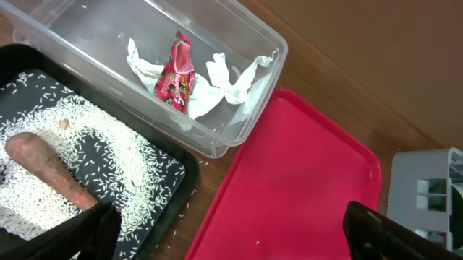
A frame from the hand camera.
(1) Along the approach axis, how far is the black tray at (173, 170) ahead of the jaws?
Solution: 8.1 inches
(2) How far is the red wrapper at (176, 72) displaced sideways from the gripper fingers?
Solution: left: 3.2 inches
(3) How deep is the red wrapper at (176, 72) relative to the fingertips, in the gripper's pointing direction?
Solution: 10.9 inches
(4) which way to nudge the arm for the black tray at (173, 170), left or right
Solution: left
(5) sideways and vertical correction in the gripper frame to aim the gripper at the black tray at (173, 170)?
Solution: left: 3.2 inches / down: 5.0 inches
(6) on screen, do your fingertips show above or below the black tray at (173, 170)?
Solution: below
